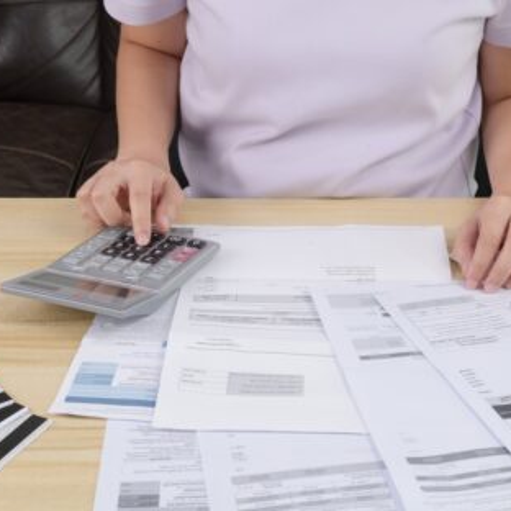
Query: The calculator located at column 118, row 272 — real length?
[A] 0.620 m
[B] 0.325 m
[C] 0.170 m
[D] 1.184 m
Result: C
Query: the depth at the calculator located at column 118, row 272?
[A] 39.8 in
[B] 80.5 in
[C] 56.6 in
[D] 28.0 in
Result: A
